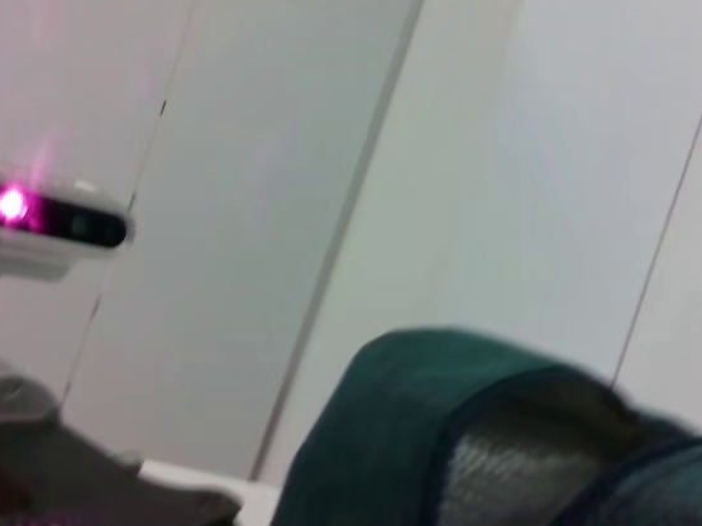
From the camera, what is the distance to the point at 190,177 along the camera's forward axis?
1091 millimetres

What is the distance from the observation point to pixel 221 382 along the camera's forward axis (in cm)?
114.4

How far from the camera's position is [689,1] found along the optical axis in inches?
25.63

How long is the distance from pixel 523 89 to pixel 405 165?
0.232 meters

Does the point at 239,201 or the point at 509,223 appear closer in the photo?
the point at 509,223

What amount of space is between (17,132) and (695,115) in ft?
2.698

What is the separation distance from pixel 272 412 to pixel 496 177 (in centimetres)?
54.8

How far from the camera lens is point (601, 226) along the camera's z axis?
2.213ft

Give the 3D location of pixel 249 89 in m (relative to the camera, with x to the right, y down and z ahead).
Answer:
(-0.144, -0.248, 1.098)

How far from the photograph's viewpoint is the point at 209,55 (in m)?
1.075

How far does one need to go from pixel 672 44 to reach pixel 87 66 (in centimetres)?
73.2

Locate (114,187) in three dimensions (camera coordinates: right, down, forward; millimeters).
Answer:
(-324, -103, 1067)

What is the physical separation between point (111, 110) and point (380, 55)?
1.291 feet

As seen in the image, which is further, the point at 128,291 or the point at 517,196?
the point at 128,291

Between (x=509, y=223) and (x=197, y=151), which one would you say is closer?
(x=509, y=223)

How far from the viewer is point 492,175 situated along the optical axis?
84.1cm

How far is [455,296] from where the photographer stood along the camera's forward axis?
842 mm

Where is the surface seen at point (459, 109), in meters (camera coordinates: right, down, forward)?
(0.134, -0.190, 0.942)

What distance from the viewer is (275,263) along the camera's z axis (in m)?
1.143

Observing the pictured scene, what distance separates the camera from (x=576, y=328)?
2.196 feet

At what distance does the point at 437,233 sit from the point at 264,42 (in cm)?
40.1
